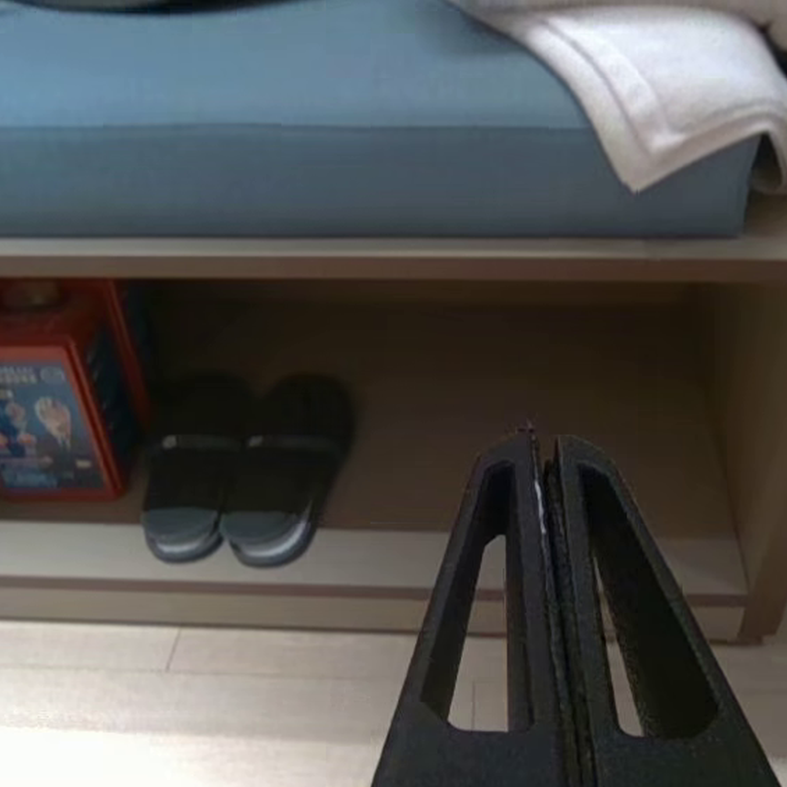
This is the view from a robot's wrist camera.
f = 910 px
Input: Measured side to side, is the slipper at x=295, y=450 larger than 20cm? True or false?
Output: False.
